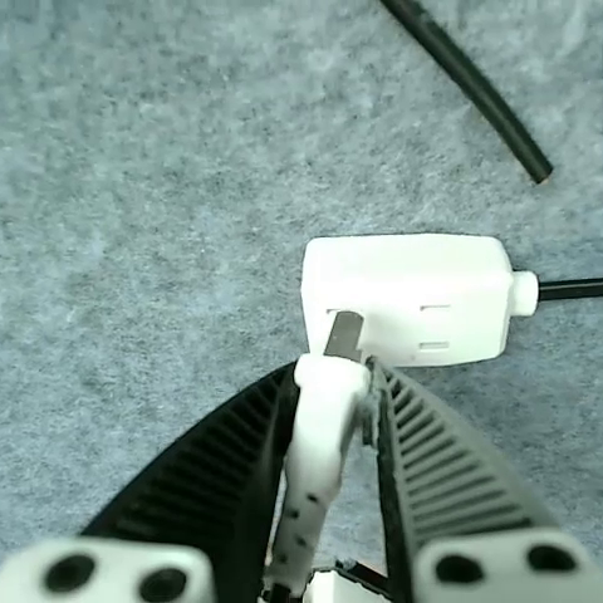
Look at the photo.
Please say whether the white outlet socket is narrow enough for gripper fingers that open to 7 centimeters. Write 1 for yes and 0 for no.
1
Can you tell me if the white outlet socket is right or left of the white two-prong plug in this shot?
right
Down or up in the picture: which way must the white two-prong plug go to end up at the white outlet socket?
up
